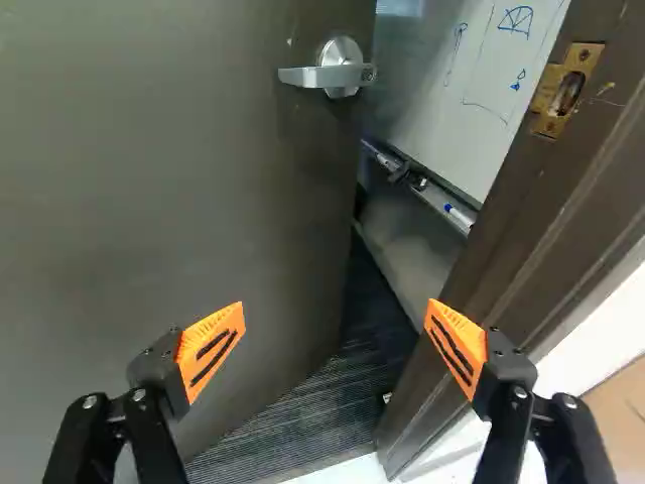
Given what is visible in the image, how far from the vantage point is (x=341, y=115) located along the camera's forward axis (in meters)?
0.443

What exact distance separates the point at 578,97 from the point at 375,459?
102.1 centimetres

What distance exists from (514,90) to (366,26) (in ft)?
1.251

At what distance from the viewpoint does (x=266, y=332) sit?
66.0 centimetres

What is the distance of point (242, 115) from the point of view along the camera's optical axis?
0.348 meters

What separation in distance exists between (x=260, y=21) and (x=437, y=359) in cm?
57.1

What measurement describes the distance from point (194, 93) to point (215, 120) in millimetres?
38

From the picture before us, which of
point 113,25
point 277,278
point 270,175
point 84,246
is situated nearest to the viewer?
point 113,25

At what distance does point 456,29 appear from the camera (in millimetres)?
651

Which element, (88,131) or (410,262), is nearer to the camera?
(88,131)

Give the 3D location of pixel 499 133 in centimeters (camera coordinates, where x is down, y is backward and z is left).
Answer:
(-28.9, -57.8, -41.0)

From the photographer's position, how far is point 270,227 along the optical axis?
1.586 ft

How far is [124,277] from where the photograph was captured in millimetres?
367

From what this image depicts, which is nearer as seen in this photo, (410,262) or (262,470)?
(262,470)

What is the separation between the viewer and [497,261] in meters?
0.274

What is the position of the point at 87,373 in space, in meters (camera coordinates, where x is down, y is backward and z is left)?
(0.212, -0.408, 0.427)

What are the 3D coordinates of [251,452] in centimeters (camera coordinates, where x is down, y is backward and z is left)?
(66.0, -78.3, 26.3)

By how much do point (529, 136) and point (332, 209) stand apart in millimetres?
382

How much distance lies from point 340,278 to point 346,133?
42.2cm

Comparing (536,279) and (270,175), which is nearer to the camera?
(536,279)

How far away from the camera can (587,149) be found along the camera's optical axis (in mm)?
182

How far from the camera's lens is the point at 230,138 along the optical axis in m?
0.355

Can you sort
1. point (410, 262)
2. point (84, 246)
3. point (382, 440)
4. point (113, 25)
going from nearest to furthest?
point (113, 25), point (84, 246), point (382, 440), point (410, 262)
